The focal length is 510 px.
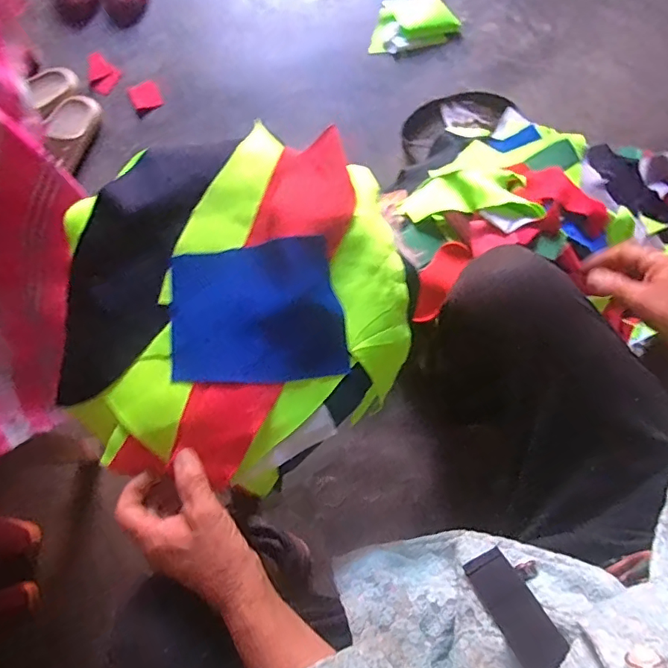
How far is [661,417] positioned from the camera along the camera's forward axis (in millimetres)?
419

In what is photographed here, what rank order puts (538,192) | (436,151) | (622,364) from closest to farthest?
(622,364) < (538,192) < (436,151)

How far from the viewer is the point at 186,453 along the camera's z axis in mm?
409

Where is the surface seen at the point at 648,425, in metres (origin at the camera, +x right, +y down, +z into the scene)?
(0.256, 0.074, 0.417)

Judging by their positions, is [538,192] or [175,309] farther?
[538,192]

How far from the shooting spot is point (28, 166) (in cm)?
60.0

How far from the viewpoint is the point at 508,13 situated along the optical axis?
107.1cm

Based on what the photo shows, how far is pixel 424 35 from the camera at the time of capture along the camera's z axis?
1.041 meters

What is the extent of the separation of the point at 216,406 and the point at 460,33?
3.250 ft

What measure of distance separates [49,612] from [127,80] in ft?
3.133

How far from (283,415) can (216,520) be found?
9.7 centimetres

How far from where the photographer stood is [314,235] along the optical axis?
0.444 m

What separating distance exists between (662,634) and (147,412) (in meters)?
0.367

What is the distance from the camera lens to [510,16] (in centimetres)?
106.7

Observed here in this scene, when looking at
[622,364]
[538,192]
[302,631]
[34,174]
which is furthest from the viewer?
[538,192]

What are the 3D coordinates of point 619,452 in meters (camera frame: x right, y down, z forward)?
(0.244, 0.101, 0.439)

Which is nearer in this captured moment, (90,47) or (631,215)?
(631,215)

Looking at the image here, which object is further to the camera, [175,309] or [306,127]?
[306,127]

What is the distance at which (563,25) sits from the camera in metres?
1.057

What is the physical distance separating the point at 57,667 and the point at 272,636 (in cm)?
64.2

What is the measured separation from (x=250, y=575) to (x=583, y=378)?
32.2 cm

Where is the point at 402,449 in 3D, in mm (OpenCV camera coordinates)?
(114, 191, 849)

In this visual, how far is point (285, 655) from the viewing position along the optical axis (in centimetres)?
35.2
